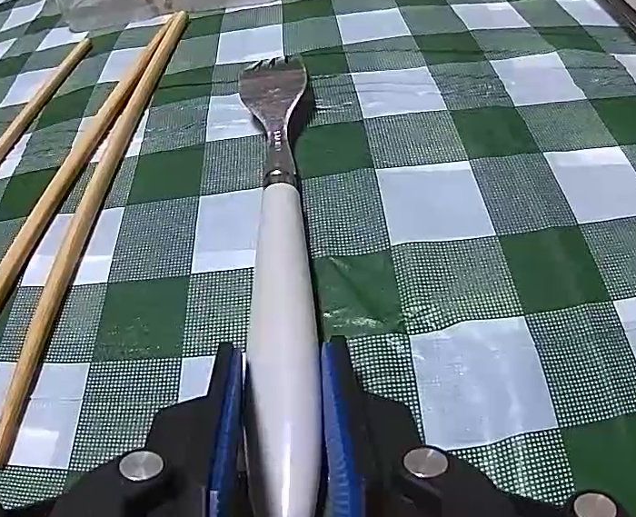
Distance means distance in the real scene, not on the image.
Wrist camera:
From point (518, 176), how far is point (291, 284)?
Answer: 8.2 cm
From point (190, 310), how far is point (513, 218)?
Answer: 9.6 cm
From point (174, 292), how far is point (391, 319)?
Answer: 6.1 cm
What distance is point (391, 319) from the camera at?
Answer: 14.0 cm
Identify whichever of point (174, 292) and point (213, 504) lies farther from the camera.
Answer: Point (174, 292)
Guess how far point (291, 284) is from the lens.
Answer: 13.9 cm
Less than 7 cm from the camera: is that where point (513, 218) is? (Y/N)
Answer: N
